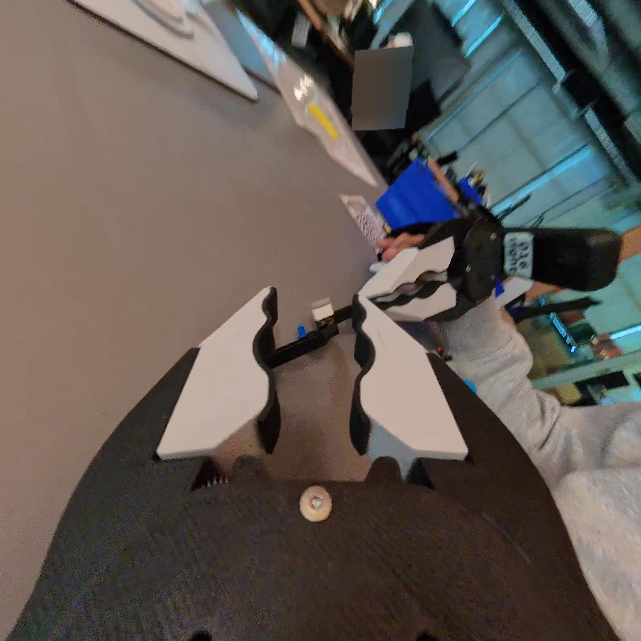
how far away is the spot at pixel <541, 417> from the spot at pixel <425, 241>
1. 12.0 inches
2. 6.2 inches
1
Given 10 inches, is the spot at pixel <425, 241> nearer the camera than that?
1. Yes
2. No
1
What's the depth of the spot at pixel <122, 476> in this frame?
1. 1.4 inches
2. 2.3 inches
2
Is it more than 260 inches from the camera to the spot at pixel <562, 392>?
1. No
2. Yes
1
